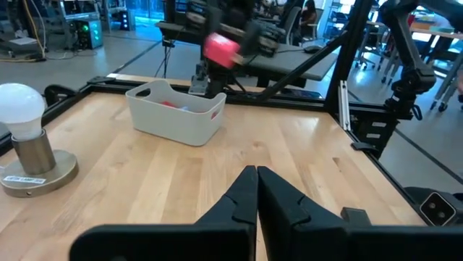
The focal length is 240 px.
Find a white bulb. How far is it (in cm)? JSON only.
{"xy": [22, 100], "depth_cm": 30.7}
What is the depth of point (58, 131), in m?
0.49
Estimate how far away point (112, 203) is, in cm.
34.8
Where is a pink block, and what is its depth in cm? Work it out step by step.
Location: (221, 47)
Opposite edges: (205, 43), (233, 56)
Size in the image = √((233 − 205)² + (56 − 43)²) = 31 px
Real size ≈ 5.1 cm
Depth = focal length × real size ÷ size in the image = 240 × 5.1 ÷ 31 = 39.5 cm
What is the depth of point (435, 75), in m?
0.68
